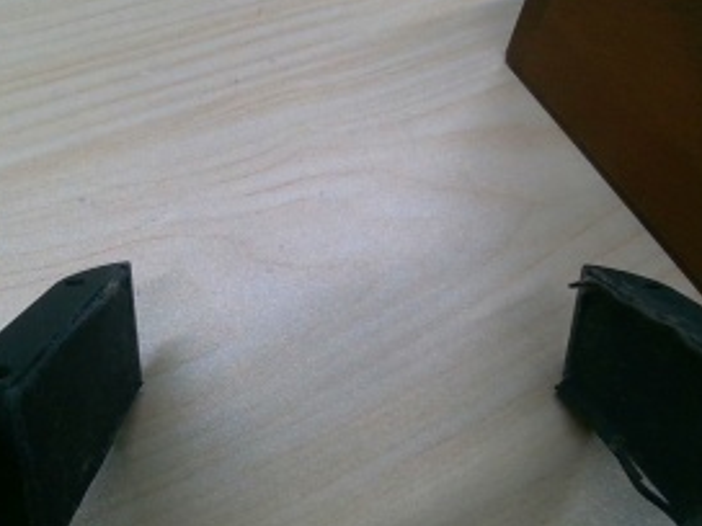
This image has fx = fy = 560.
the surface at (269, 336) depth estimate: 10 cm
camera range to the surface at (651, 11): 10 cm
Euclidean distance the surface at (545, 509) to the surface at (651, 11): 9 cm
camera range to the surface at (631, 372): 8 cm
